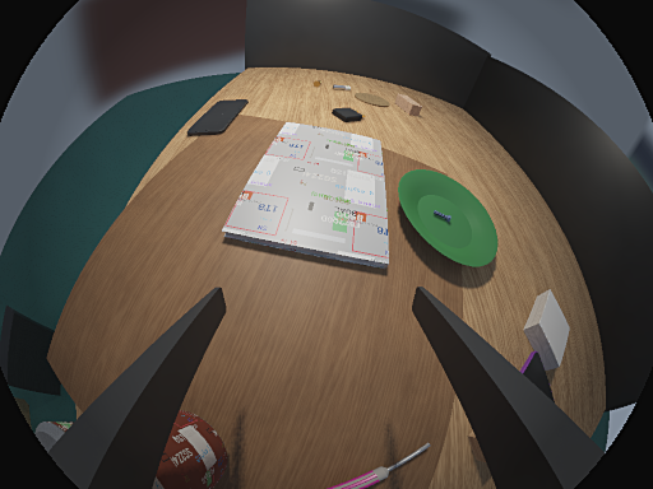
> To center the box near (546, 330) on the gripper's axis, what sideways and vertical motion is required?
right 10.8 inches / down 3.7 inches
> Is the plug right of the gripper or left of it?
right
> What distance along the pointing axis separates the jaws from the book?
~5.7 inches
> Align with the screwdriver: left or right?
right
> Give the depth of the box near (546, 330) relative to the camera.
~6.0 inches
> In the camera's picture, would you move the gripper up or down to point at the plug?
up
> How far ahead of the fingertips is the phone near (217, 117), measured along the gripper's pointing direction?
~11.6 inches
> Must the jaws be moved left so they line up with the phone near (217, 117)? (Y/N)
Y
